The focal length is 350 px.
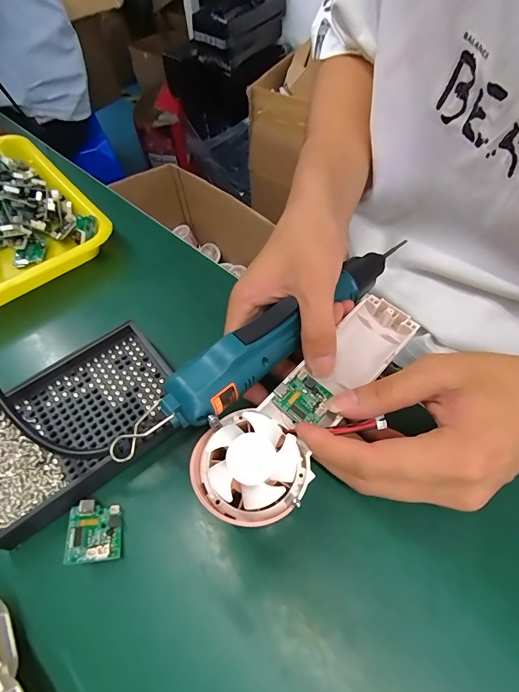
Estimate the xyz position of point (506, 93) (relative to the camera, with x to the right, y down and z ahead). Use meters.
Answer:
(0.145, -0.149, 0.206)

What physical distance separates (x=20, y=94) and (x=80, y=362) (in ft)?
2.528

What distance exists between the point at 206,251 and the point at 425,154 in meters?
0.839

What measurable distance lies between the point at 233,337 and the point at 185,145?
1489mm

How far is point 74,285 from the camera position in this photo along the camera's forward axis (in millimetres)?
324

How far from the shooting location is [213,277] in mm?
325

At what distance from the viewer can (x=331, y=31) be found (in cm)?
31.7

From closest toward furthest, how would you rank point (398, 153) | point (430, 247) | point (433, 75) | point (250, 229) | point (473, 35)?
1. point (473, 35)
2. point (433, 75)
3. point (398, 153)
4. point (430, 247)
5. point (250, 229)

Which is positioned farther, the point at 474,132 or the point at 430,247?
the point at 430,247

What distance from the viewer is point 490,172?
0.251m

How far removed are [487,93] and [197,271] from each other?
0.807 feet

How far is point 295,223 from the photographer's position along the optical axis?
0.766ft

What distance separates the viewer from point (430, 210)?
1.052 feet

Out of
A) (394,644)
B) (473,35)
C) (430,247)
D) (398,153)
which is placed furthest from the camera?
(430,247)

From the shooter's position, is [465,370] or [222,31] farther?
[222,31]

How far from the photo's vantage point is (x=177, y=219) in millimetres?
1048

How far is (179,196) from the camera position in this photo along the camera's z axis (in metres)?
1.001

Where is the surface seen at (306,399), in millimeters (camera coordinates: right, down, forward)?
(29, 33, 218)

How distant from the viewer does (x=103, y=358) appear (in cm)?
26.4

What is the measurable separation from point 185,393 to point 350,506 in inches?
5.05

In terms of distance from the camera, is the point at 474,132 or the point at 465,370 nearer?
the point at 465,370

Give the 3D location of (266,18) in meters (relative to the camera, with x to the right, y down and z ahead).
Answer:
(0.021, -1.031, 1.099)

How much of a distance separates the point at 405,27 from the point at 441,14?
0.020 m
